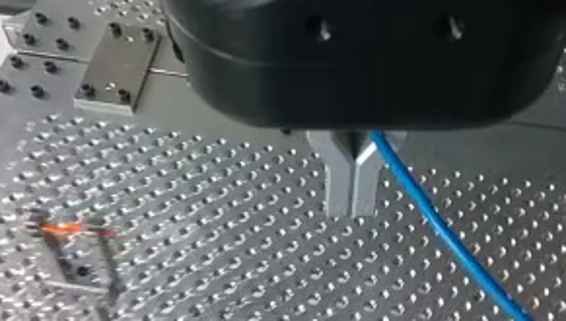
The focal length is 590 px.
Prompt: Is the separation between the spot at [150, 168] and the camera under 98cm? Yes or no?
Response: yes

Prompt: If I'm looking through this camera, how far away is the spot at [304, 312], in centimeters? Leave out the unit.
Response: 40.9

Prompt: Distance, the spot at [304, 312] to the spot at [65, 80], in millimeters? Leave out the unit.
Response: 294

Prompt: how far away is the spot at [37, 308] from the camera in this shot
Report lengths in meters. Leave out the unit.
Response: 0.401

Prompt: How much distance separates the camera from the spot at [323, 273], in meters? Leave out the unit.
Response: 0.429

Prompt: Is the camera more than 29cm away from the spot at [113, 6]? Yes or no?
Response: yes

